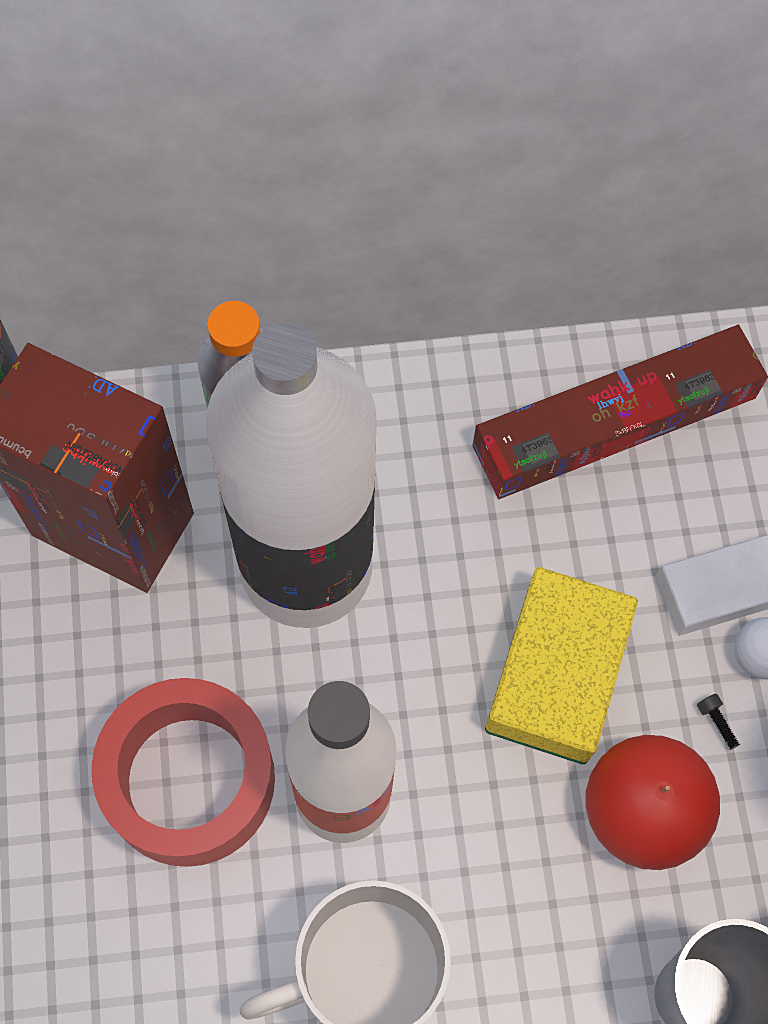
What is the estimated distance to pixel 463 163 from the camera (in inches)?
46.41

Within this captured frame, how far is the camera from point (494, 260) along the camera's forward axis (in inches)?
52.34

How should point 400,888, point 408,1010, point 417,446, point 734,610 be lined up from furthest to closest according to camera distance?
point 417,446
point 734,610
point 408,1010
point 400,888

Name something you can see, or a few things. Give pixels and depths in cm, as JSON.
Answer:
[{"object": "sponge", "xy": [562, 666], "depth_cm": 91.8}, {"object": "bottle", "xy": [296, 476], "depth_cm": 73.9}]

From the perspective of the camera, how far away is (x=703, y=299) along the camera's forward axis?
57.08 inches

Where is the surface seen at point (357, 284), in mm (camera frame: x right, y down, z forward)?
(-24, -206, 1340)

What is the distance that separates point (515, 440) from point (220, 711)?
262 mm

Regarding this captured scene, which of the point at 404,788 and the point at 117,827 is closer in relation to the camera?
the point at 117,827

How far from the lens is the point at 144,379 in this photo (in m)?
1.028

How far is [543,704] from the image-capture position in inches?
35.82

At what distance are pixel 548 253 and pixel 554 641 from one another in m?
0.513

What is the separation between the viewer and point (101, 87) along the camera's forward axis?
1.037 meters

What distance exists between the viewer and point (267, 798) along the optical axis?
89.9 centimetres

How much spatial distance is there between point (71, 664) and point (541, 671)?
301 millimetres

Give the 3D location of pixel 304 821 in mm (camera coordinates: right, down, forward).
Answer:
(-49, 190, 913)

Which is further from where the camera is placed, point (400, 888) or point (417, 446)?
point (417, 446)

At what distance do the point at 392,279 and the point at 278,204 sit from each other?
17.0 centimetres

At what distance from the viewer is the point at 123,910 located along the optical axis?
90.2cm
